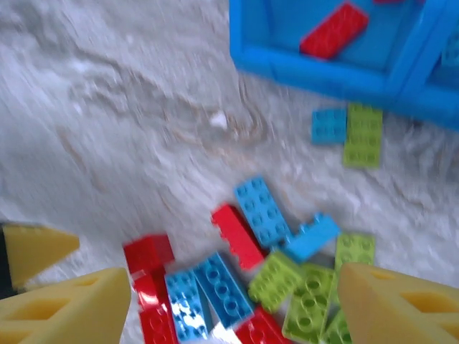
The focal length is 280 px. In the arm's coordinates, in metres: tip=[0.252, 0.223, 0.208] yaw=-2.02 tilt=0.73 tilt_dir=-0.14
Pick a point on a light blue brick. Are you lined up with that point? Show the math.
Light blue brick: at (260, 209)
Where the gripper would land if lowered straight down: (279, 256)
Error right in the picture ≈ -0.018 m
Error up in the picture ≈ 0.041 m
Picture right, in the arm's axes = (cos(yaw), sin(yaw)) = (cos(-2.02), sin(-2.02)) = (-0.434, -0.901)
Picture up, in the arm's axes = (-sin(yaw), cos(yaw)) = (0.901, -0.434)
Move = error right × picture right + error up × picture up = -0.018 × (-0.434, -0.901) + 0.041 × (0.901, -0.434) = (0.045, -0.002) m
New position = tip + move = (0.252, 0.223) + (0.045, -0.002) = (0.297, 0.221) m
Distance to move = √(0.045² + (-0.002)²) = 0.045 m
Lined up (within 0.02 m)? 0.045 ≥ 0.02, so no
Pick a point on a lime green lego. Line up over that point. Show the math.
Lime green lego: at (280, 276)
Where the gripper would land if lowered straight down: (279, 256)
Error right in the picture ≈ -0.001 m
Error up in the picture ≈ -0.017 m
Picture right, in the arm's axes = (cos(yaw), sin(yaw)) = (cos(-2.02), sin(-2.02)) = (-0.434, -0.901)
Picture up, in the arm's axes = (-sin(yaw), cos(yaw)) = (0.901, -0.434)
Move = error right × picture right + error up × picture up = -0.001 × (-0.434, -0.901) + (-0.017) × (0.901, -0.434) = (-0.015, 0.008) m
New position = tip + move = (0.252, 0.223) + (-0.015, 0.008) = (0.237, 0.231) m
Distance to move = √((-0.015)² + 0.008²) = 0.017 m
Lined up before the move (within 0.02 m)? 0.017 < 0.02, so yes
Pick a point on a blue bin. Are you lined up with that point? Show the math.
Blue bin: at (384, 86)
Where the gripper would land if lowered straight down: (279, 256)
Error right in the picture ≈ 0.094 m
Error up in the picture ≈ 0.132 m
Picture right, in the arm's axes = (cos(yaw), sin(yaw)) = (cos(-2.02), sin(-2.02)) = (-0.434, -0.901)
Picture up, in the arm's axes = (-sin(yaw), cos(yaw)) = (0.901, -0.434)
Move = error right × picture right + error up × picture up = 0.094 × (-0.434, -0.901) + 0.132 × (0.901, -0.434) = (0.078, -0.142) m
New position = tip + move = (0.252, 0.223) + (0.078, -0.142) = (0.330, 0.081) m
Distance to move = √(0.078² + (-0.142)²) = 0.162 m
Lined up (within 0.02 m)? 0.162 ≥ 0.02, so no
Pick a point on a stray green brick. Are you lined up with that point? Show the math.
Stray green brick: at (337, 333)
Where the gripper would land if lowered straight down: (279, 256)
Error right in the picture ≈ 0.042 m
Error up in the picture ≈ -0.064 m
Picture right, in the arm's axes = (cos(yaw), sin(yaw)) = (cos(-2.02), sin(-2.02)) = (-0.434, -0.901)
Picture up, in the arm's axes = (-sin(yaw), cos(yaw)) = (0.901, -0.434)
Move = error right × picture right + error up × picture up = 0.042 × (-0.434, -0.901) + (-0.064) × (0.901, -0.434) = (-0.076, -0.010) m
New position = tip + move = (0.252, 0.223) + (-0.076, -0.010) = (0.176, 0.213) m
Distance to move = √((-0.076)² + (-0.010)²) = 0.077 m
Lined up (within 0.02 m)? 0.077 ≥ 0.02, so no
